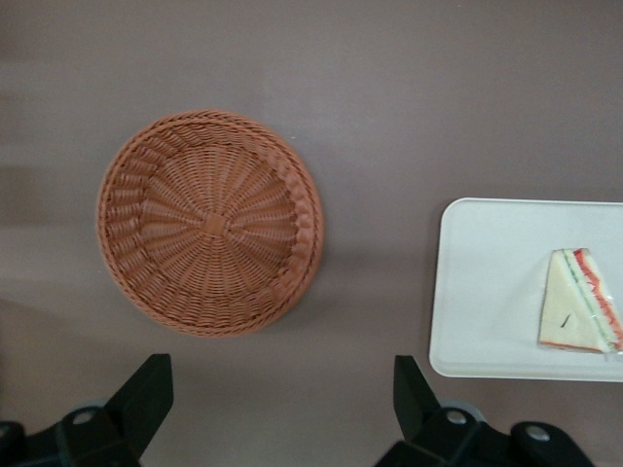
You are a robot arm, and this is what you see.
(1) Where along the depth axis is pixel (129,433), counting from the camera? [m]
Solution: ~0.115 m
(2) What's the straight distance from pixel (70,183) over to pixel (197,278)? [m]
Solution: ~0.223 m
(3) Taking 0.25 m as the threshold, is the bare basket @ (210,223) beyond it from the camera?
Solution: Yes
